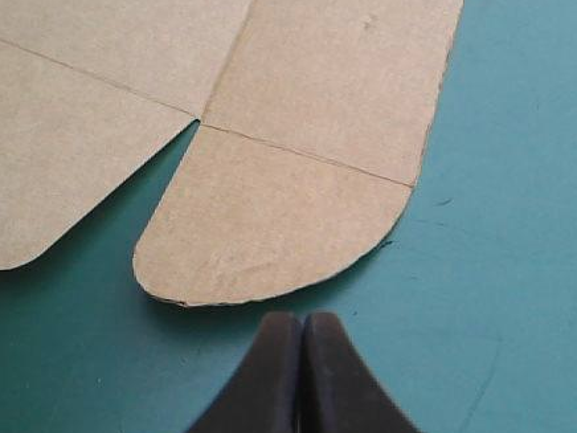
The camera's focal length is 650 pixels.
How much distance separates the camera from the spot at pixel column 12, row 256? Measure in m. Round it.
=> The depth is 0.25 meters.
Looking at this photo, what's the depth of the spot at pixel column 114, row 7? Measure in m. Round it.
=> Roughly 0.31 meters from the viewpoint.
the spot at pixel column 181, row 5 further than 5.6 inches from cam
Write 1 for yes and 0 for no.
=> 1
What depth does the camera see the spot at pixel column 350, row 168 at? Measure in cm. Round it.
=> Close to 28 centimeters.
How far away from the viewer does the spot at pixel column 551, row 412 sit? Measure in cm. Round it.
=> Looks like 24 centimeters.
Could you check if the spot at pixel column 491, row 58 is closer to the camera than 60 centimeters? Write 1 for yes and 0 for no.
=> 1
